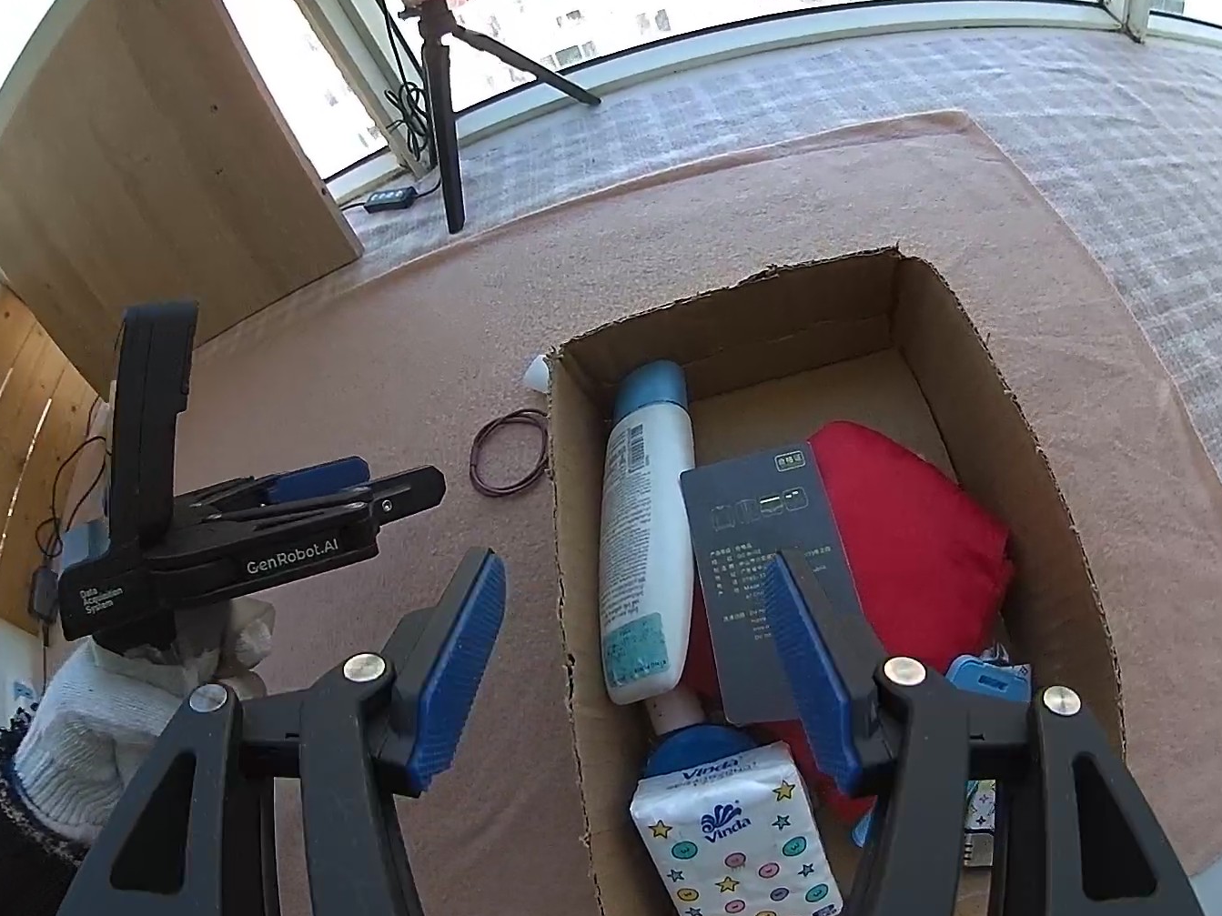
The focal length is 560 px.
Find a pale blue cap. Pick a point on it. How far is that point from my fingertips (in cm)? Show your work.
Where the fingertips would meet: pixel (637, 570), depth ≈ 12.9 cm
Pale blue cap: pixel (657, 380), depth ≈ 24.3 cm
Ahead = object depth - fingertip depth = 24.3 - 12.9 = 11.4 cm
Right of the fingertips ≈ 0.9 cm
Down from the fingertips ≈ -5.2 cm
Straight-line distance = √(ahead² + right² + down²) = √(11.4² + 0.9² + (-5.2)²) = 12.6 cm
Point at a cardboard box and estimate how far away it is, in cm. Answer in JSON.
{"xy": [869, 339], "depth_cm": 25.3}
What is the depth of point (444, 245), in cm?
42.8
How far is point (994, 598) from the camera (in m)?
0.16
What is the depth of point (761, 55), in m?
0.46
